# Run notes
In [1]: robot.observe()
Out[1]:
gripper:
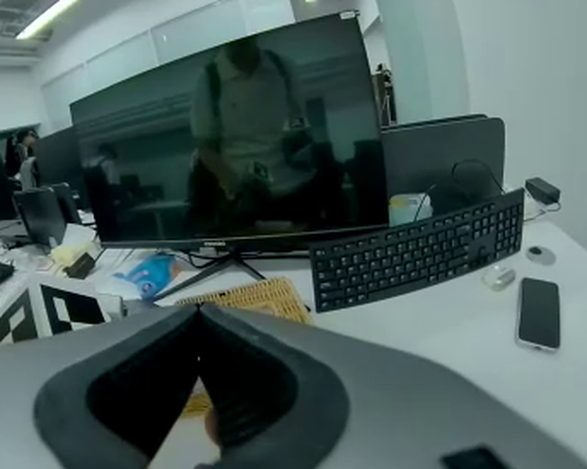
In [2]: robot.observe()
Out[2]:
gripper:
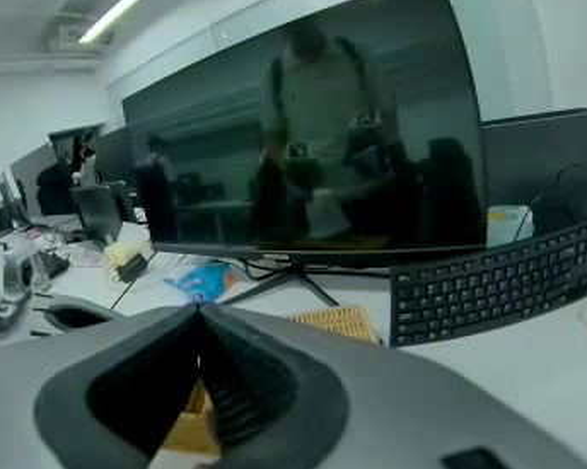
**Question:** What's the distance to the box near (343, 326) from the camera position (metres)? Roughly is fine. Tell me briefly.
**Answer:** Roughly 0.31m from the viewpoint.

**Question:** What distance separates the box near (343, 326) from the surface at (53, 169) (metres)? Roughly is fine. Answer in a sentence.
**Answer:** It's about 0.94m.

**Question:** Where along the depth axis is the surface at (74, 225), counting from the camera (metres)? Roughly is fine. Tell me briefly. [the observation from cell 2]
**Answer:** Somewhere near 0.69m.

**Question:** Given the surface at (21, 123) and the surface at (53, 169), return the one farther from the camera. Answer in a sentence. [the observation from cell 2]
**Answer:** The surface at (21, 123), it's more distant.

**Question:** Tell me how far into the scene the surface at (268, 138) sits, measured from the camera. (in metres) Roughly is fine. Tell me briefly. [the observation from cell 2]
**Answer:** Maybe 0.37m.

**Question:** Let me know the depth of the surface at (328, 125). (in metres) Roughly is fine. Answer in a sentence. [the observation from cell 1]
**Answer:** It's roughly 0.39m from the lens.

